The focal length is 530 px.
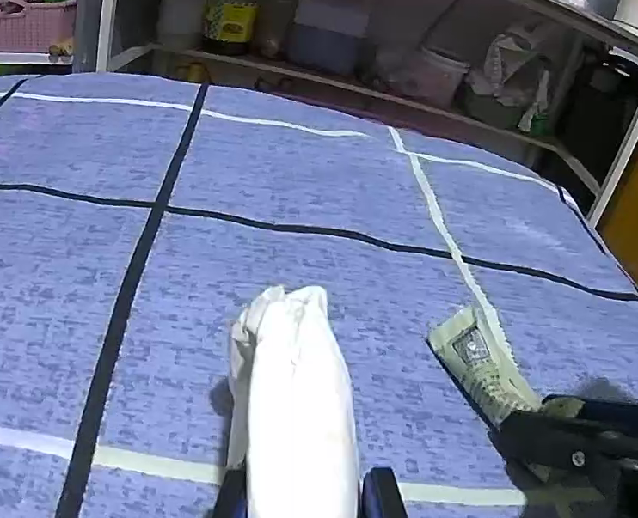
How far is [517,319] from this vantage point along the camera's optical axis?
247 millimetres

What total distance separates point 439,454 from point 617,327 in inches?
6.70

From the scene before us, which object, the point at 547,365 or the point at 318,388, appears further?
the point at 547,365

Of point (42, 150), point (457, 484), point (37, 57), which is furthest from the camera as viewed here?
point (37, 57)

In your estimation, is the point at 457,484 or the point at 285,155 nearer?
the point at 457,484

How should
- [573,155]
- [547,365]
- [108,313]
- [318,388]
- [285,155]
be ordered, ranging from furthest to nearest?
[573,155] > [285,155] > [547,365] > [108,313] > [318,388]

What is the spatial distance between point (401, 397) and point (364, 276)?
74mm

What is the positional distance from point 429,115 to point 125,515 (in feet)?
3.687

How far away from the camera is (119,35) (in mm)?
871

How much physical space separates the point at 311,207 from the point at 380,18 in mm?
933

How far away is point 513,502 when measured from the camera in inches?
6.10

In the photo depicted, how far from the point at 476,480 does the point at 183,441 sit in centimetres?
9.7

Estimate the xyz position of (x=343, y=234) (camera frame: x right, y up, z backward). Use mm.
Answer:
(13, 12, -271)

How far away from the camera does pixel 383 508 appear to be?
3.84 inches

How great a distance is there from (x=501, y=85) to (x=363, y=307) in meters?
1.010

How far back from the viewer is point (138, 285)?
0.200 meters

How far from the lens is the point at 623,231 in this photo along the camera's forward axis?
1.045 meters

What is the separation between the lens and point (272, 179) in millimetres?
307

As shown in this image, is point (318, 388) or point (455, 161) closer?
point (318, 388)

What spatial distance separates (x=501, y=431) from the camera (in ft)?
0.571

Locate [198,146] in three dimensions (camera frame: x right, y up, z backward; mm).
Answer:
(-75, 73, -325)

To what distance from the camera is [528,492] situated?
160mm

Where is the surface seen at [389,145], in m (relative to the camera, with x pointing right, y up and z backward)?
(0.055, 0.090, -0.407)
